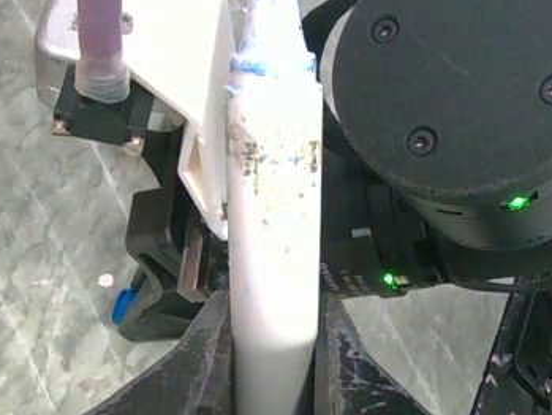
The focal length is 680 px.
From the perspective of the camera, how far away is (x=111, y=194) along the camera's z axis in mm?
348

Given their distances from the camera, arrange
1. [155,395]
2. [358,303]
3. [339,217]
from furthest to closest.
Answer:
[358,303] → [339,217] → [155,395]

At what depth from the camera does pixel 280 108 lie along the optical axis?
9.7 centimetres

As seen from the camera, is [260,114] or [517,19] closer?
[260,114]

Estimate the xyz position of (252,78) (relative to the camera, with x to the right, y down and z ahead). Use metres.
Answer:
(-0.003, -0.018, 0.097)

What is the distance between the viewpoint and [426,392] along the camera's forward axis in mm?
411

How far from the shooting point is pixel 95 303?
1.042 feet

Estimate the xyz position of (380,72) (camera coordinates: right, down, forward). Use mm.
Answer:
(22, -28, 142)

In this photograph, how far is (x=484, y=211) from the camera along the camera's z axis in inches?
5.41

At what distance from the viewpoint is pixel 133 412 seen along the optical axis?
0.274ft

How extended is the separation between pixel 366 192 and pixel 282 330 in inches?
4.55

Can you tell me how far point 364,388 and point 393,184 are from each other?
56 mm

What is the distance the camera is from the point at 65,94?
0.175 meters

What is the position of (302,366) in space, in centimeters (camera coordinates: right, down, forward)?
(0.4, 2.5, 10.5)

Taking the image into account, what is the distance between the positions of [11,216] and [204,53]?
0.564ft

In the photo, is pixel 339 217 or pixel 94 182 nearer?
pixel 339 217

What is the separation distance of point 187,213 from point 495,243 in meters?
0.098

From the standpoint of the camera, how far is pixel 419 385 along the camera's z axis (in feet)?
1.343

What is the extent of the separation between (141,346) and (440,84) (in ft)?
0.741

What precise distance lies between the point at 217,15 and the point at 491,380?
1.134 feet

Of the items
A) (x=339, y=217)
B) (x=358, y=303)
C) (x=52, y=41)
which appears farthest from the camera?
(x=358, y=303)

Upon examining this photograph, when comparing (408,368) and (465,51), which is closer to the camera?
(465,51)

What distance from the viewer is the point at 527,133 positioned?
5.00 inches
